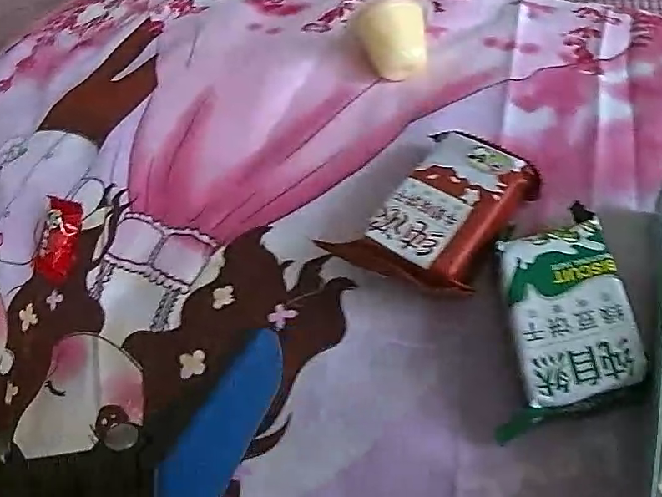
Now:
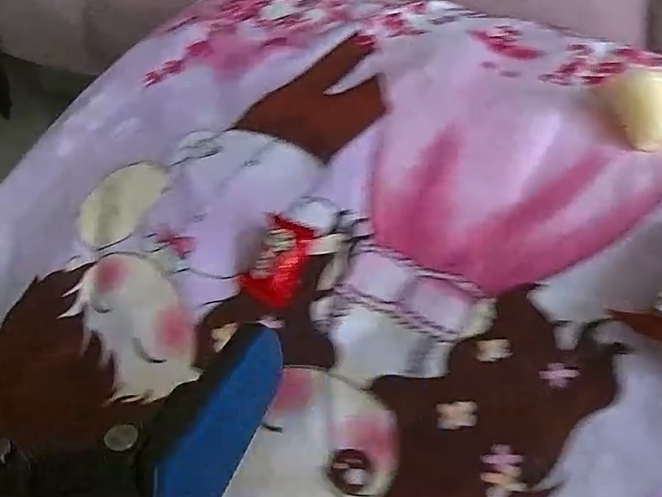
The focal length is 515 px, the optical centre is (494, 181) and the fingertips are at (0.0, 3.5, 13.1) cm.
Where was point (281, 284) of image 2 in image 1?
[59, 259]
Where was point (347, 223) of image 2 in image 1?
[113, 195]
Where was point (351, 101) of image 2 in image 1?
[129, 84]
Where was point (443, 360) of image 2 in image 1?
[179, 312]
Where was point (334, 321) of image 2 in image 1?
[101, 287]
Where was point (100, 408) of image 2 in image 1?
out of view
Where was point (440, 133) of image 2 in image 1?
[197, 97]
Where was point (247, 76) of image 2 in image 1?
[56, 80]
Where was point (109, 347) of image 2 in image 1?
out of view
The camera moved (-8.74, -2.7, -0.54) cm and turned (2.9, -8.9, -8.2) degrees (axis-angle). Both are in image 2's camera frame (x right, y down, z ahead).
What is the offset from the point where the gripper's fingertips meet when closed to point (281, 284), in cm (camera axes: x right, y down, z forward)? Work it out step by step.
In image 1: (59, 259)
Lens distortion: too large to triangulate
Depth ≈ 21.9 cm
Right of the camera ≈ -9.8 cm
Down from the camera ≈ 4.7 cm
Offset = (right, down, depth) - fingertips = (-9.8, 4.7, 21.9) - (0.0, 3.5, 13.1) = (-9.8, 1.2, 8.8) cm
Between the fingers? no
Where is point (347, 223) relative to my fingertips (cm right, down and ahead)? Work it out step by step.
In image 1: (113, 195)
Lens distortion: too large to triangulate
Depth ≈ 24.0 cm
Right of the camera ≈ -7.1 cm
Down from the camera ≈ 2.0 cm
Offset = (right, down, depth) - fingertips = (-7.1, 2.0, 24.0) - (0.0, 3.5, 13.1) = (-7.1, -1.5, 10.9) cm
Between the fingers? no
